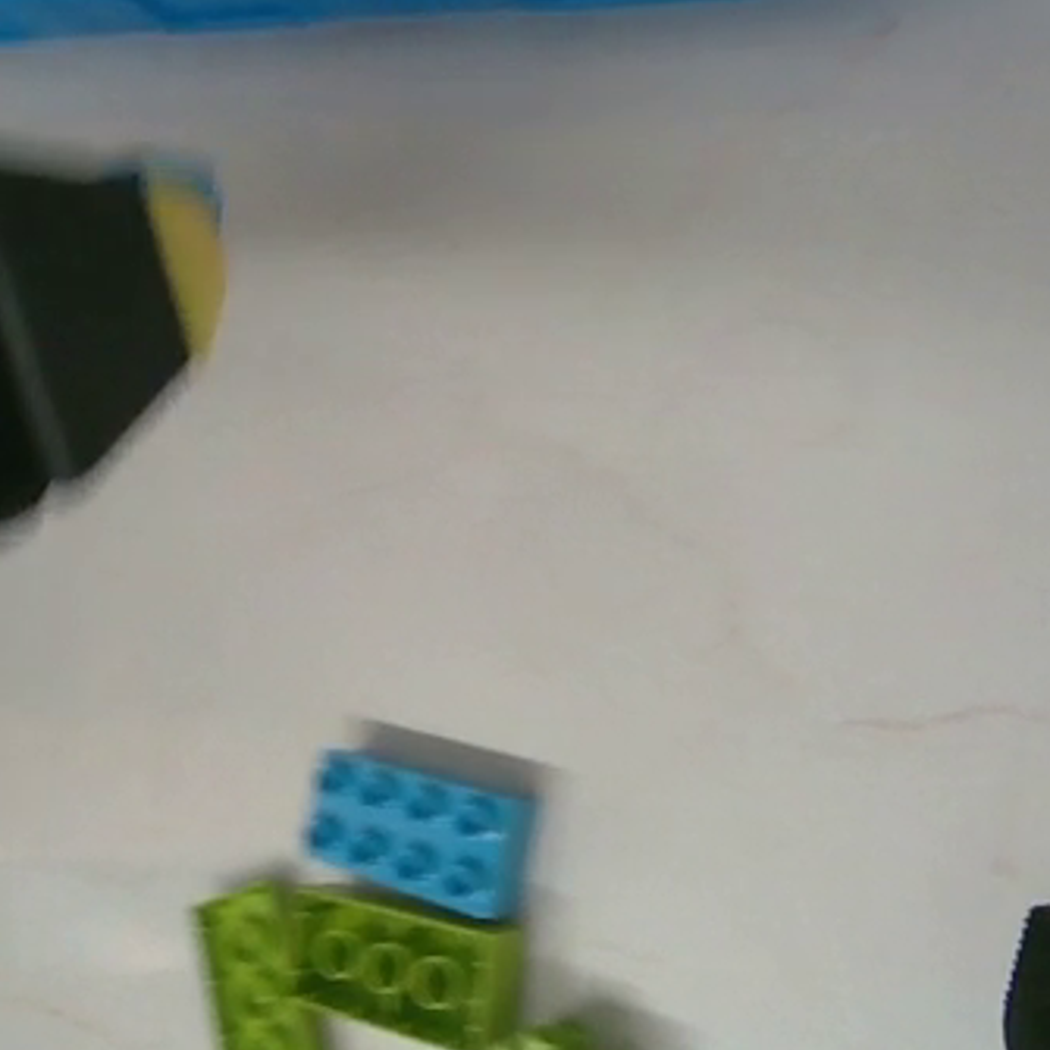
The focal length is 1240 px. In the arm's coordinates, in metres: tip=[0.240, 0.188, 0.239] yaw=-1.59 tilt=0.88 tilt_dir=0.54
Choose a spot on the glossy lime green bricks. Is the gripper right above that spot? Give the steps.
Glossy lime green bricks: at (399, 976)
Going straight down, the gripper lands at: (942, 868)
Error right in the image ≈ -0.135 m
Error up in the image ≈ -0.031 m
Image right, in the arm's axes = (cos(yaw), sin(yaw)) = (cos(-1.59), sin(-1.59)) = (-0.019, -1.000)
Image up, in the arm's axes = (-sin(yaw), cos(yaw)) = (1.000, -0.019)
Move = error right · image right + error up · image up = -0.135 · (-0.019, -1.000) + (-0.031) · (1.000, -0.019) = (-0.028, 0.136) m
Target = tip + move = (0.240, 0.188) + (-0.028, 0.136) = (0.212, 0.324) m
Length of the move = √((-0.028)² + 0.136²) = 0.139 m
Lined up (within 0.02 m)? 0.139 ≥ 0.02, so no
